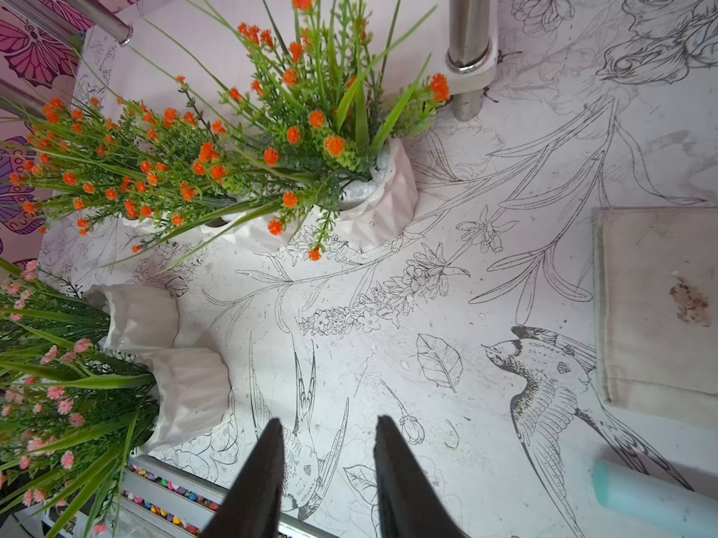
measured depth of the spot at pixel (593, 174)	10 in.
shallower of the spot at pixel (644, 208) and the spot at pixel (308, 306)	The spot at pixel (644, 208).
the spot at pixel (577, 130) depth estimate	10 in.
depth at the spot at pixel (511, 321)	10 in.
lens-to-spot at pixel (589, 41) distance	11 in.
lens-to-spot at pixel (80, 248) distance	19 in.
